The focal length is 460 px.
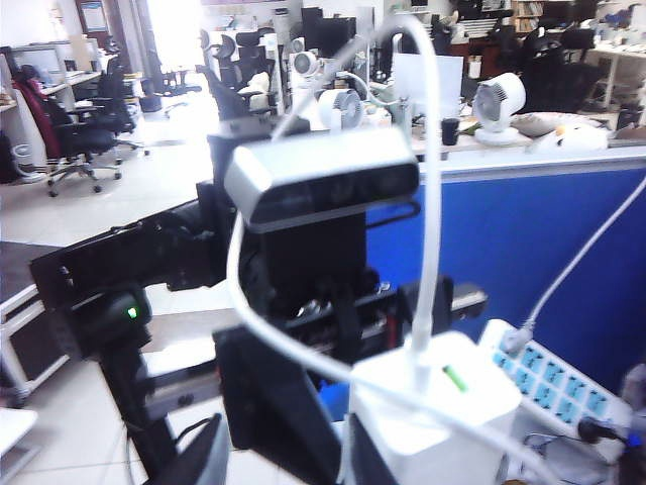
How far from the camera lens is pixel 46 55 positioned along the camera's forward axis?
388.4 cm

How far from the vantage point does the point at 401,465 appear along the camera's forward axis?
0.13 m

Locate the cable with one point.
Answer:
[432,202]

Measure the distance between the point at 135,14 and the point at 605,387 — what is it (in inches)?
208.37

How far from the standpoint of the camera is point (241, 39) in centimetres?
365.3

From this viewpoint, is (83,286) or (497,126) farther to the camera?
(497,126)

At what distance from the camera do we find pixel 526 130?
2303 millimetres

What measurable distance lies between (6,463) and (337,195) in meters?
1.94

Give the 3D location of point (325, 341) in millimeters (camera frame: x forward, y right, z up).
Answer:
(218, -2, -48)

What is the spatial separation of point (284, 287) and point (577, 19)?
5372mm

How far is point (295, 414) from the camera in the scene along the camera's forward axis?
177 mm

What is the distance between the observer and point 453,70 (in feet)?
7.35

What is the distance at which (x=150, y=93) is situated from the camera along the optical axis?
5042 mm

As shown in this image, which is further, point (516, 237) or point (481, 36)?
point (481, 36)

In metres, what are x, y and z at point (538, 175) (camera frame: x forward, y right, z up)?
(0.614, 0.279, 0.087)

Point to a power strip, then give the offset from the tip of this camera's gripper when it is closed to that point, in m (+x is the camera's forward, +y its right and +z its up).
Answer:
[550, 379], offset (0.626, 0.355, -0.179)

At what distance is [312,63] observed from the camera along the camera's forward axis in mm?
3481

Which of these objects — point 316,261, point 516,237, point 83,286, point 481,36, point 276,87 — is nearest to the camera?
point 316,261

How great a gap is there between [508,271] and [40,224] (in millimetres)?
3332
